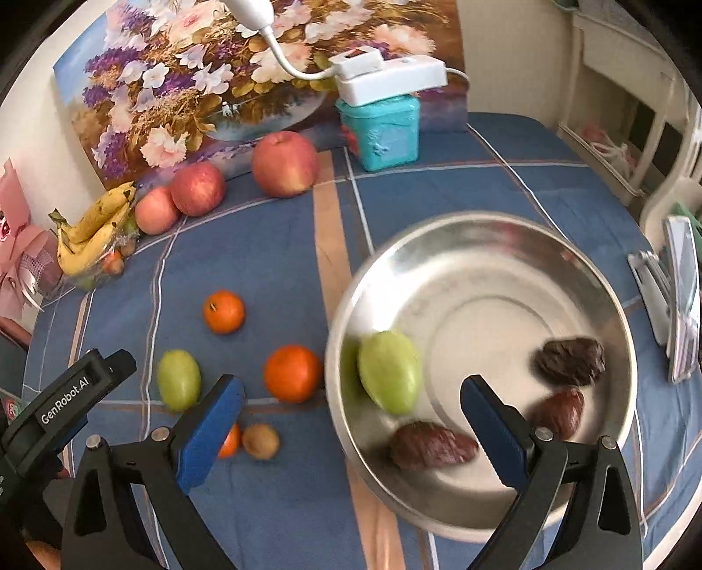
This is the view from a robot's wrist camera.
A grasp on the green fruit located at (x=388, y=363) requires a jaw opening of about 1.4 inches.
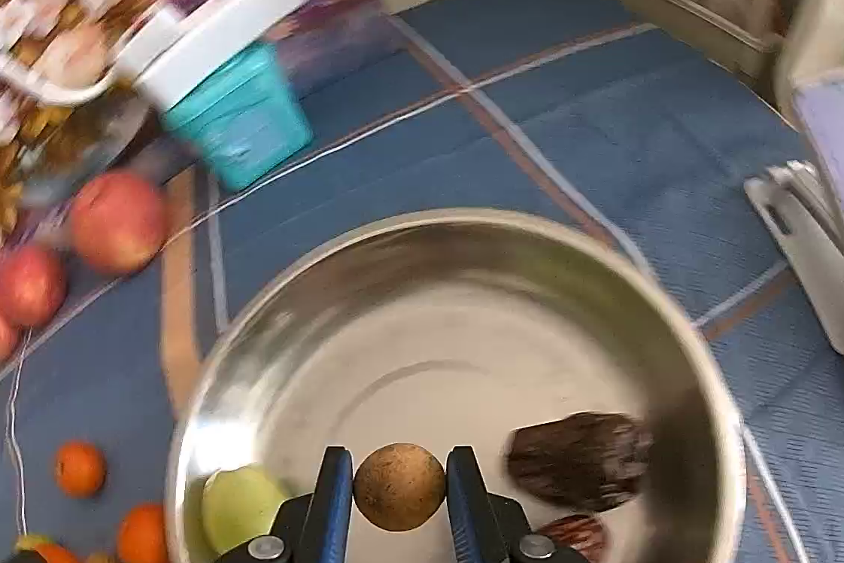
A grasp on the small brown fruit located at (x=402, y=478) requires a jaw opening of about 0.9 inches.
